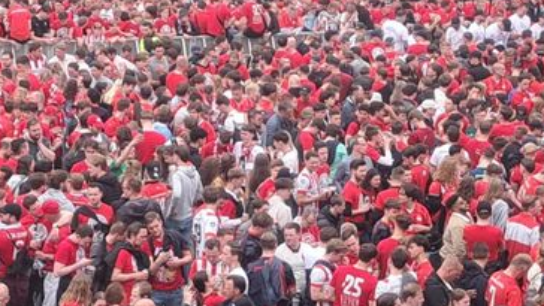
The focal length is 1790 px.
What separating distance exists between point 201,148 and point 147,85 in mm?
1787

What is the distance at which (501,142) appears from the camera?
58.5 feet

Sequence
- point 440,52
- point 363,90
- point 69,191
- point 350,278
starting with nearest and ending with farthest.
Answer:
point 350,278 < point 69,191 < point 363,90 < point 440,52

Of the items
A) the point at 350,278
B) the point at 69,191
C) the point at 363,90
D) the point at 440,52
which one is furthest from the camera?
the point at 440,52

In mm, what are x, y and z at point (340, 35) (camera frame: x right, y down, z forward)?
(939, -1631, 24673)

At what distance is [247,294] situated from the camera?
42.7ft

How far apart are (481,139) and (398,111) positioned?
1.68 metres

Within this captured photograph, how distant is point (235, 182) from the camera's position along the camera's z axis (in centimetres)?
1496

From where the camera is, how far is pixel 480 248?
1310cm

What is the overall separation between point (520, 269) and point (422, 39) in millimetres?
11797

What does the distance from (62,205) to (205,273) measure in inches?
75.6

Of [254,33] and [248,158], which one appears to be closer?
[248,158]

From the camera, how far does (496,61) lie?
22403 mm

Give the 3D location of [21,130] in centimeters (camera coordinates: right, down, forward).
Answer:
(-246, -22, 1750)

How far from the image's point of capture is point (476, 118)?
732 inches

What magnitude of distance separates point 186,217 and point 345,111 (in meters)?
4.39

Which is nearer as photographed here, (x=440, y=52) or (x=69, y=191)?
(x=69, y=191)

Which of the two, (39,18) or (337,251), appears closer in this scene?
(337,251)

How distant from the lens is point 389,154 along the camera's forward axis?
17118 mm

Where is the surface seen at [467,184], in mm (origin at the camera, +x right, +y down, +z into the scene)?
(1607, 258, 14784)

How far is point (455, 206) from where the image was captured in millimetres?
14542

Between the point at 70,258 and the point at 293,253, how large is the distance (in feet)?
5.60

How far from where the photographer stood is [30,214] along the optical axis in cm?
1419
